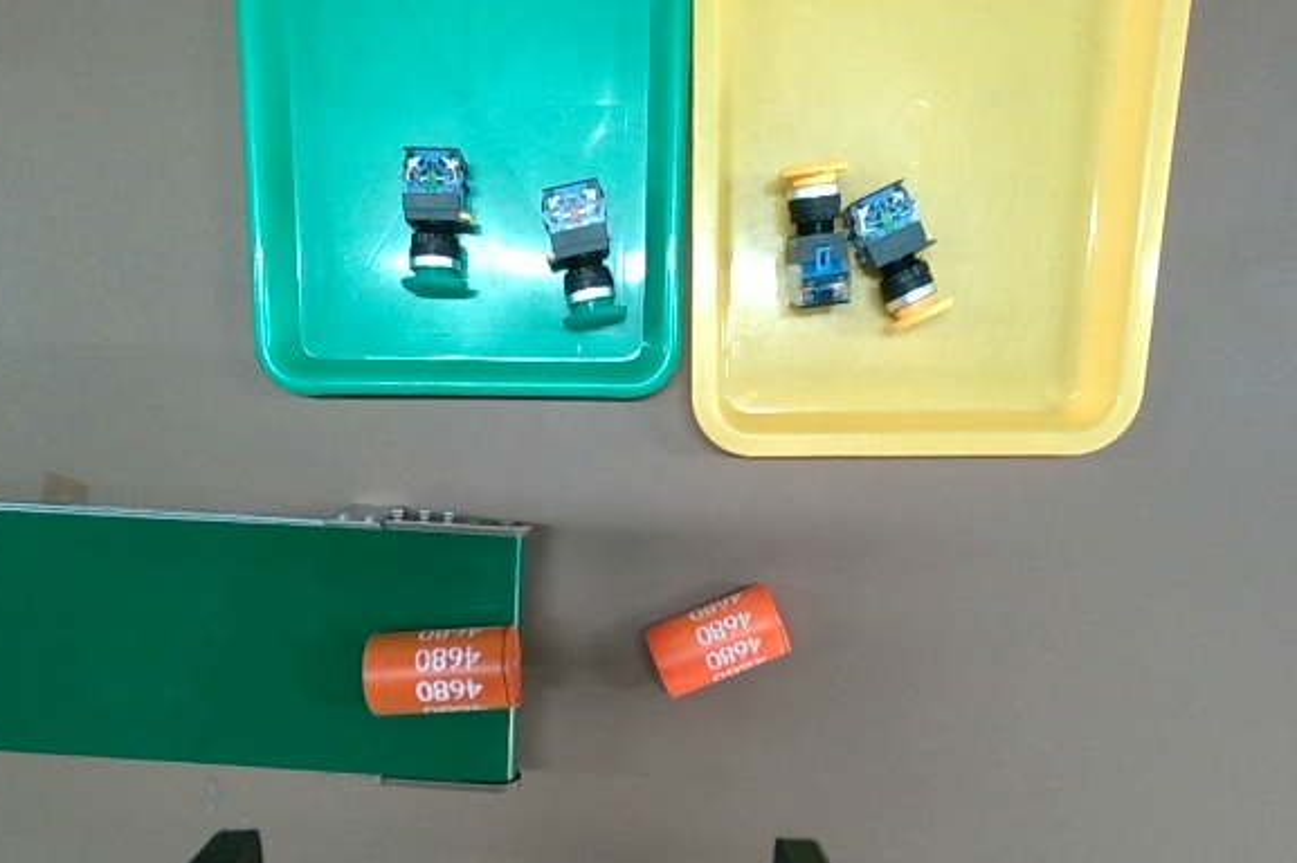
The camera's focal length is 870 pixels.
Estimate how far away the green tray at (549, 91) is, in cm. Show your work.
Physical span ≈ 25.1 cm
Edge pixels: (250, 198), (684, 198)
Span in the image = 684 - 250 = 434 px
Distance = focal length * physical span / span in the image = 870 * 25.1 / 434 = 50.3 cm
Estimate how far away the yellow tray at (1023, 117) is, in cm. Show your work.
Physical span ≈ 26.6 cm
Edge pixels: (695, 228), (1161, 228)
Span in the image = 1161 - 695 = 466 px
Distance = focal length * physical span / span in the image = 870 * 26.6 / 466 = 49.7 cm
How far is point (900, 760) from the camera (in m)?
0.583
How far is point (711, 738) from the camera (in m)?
0.583
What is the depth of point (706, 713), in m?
0.580
